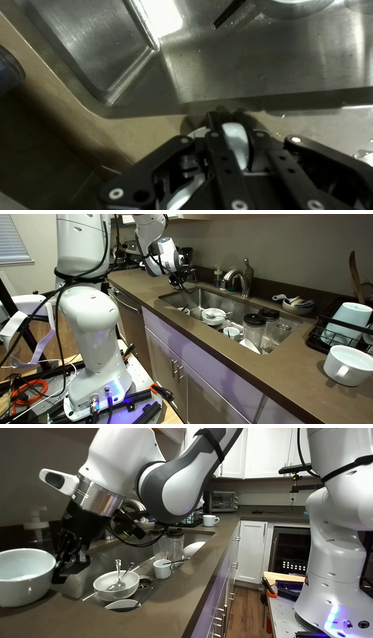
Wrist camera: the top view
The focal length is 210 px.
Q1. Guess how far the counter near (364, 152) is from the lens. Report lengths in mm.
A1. 167 millimeters

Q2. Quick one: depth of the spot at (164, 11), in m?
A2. 0.340 meters

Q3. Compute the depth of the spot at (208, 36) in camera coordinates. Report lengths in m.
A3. 0.335 meters

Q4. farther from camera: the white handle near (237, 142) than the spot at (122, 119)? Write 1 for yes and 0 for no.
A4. 0

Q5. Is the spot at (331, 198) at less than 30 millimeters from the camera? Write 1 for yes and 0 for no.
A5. 0

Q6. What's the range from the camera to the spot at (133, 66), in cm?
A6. 33.4 centimeters

